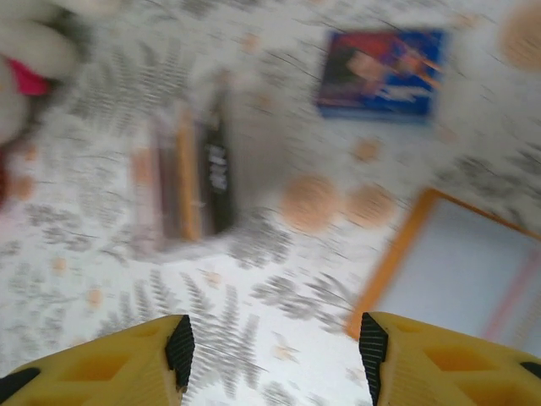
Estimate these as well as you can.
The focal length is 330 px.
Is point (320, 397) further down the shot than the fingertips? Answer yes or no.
yes

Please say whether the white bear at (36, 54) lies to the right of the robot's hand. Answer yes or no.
no

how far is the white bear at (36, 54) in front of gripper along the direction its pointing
around 289 millimeters

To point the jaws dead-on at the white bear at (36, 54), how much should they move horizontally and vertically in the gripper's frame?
234 millimeters to the left, then 68 millimeters up

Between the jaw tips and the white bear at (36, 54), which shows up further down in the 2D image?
the jaw tips

